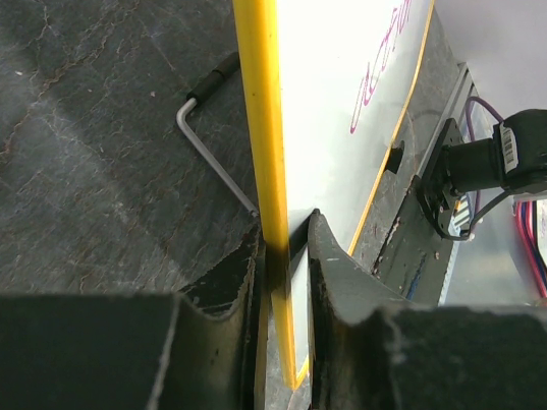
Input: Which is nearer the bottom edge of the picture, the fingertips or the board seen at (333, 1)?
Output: The fingertips
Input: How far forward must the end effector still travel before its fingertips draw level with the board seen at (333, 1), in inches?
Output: ~0.8 in
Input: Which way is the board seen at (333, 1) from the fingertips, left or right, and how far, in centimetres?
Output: Right by 1.3 cm
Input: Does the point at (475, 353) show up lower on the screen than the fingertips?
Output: Yes
